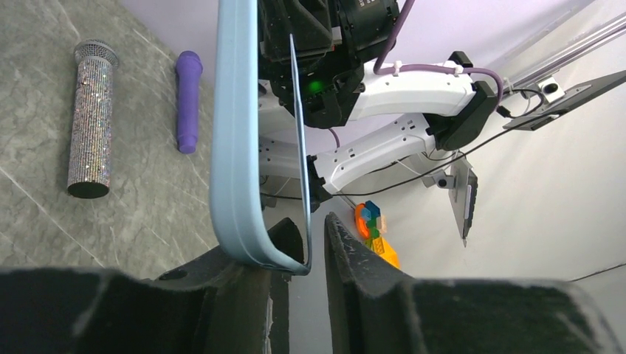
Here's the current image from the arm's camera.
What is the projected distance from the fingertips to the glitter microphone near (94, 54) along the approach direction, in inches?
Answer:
~11.9 in
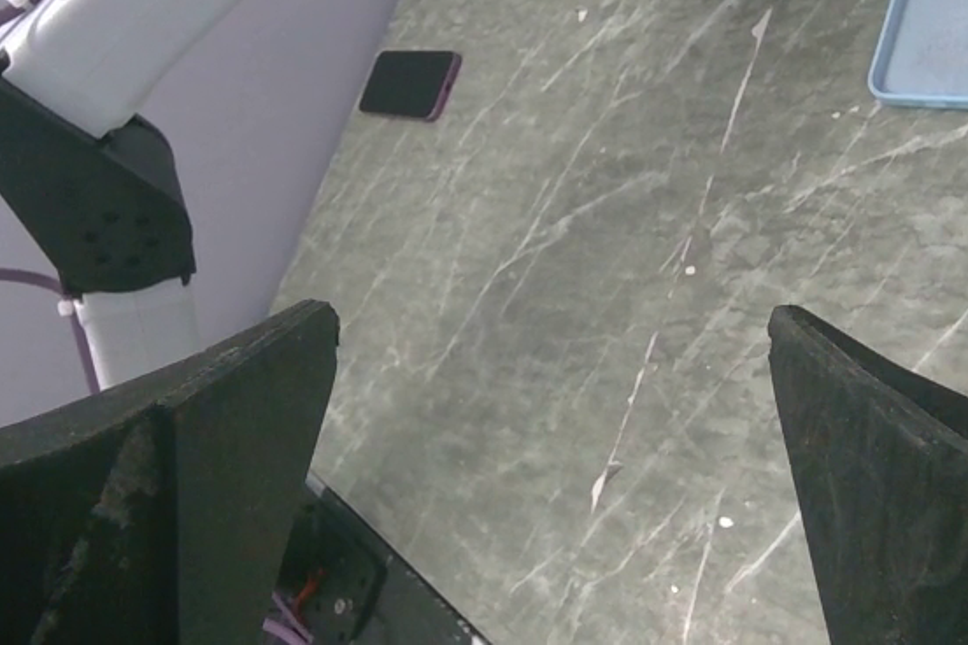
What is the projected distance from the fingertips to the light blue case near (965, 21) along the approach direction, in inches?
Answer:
~9.8 in
